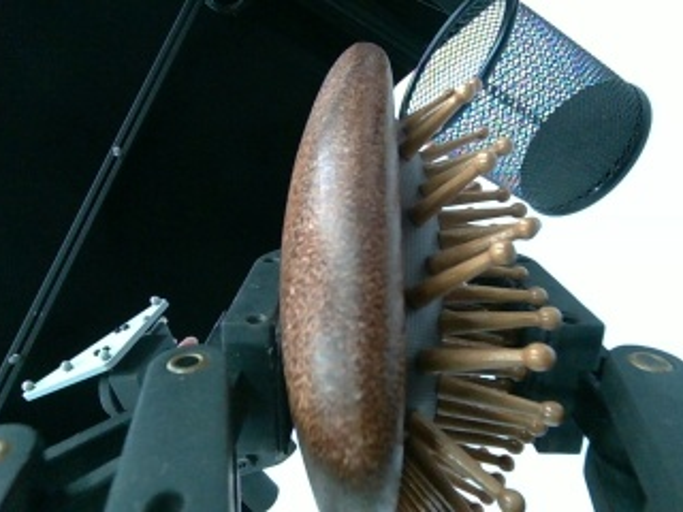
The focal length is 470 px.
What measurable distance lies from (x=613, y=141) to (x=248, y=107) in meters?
1.349

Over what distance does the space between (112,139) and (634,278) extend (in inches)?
51.45

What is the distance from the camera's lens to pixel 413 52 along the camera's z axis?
5.166ft

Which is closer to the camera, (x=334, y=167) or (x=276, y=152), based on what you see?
(x=334, y=167)

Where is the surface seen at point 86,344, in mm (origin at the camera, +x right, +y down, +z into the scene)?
(-637, 221, 1171)

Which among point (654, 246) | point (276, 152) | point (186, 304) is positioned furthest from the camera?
point (276, 152)

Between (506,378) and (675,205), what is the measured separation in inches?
6.73

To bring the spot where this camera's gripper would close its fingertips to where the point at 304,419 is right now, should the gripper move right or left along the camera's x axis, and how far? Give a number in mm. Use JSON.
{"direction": "left", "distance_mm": 17}

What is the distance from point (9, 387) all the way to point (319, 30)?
1373mm

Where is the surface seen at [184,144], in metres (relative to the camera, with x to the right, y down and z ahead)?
(-0.445, -0.319, 1.328)

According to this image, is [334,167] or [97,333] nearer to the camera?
[334,167]

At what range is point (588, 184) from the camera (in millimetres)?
235

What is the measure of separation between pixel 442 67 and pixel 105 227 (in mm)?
1158

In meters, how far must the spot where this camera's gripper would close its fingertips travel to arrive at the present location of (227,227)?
1.310

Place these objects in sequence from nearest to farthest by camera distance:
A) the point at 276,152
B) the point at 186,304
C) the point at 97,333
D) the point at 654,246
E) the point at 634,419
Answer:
1. the point at 634,419
2. the point at 654,246
3. the point at 97,333
4. the point at 186,304
5. the point at 276,152

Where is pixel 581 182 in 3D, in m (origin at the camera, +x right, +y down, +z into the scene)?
(0.124, -0.038, 0.235)

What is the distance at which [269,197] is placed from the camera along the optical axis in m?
1.449

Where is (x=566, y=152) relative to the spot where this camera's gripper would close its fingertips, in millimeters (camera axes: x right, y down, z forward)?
(99, -57, 112)

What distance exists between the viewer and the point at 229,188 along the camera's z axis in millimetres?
1385

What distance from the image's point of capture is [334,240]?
2.47 inches

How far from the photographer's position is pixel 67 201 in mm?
1179

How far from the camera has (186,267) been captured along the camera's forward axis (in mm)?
1305

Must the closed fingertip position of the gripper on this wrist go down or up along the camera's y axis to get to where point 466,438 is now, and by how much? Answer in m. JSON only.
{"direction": "down", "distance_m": 0.026}

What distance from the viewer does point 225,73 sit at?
4.638ft

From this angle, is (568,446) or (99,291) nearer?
(568,446)

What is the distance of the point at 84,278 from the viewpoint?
1.181 metres

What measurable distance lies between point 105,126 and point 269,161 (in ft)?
1.510
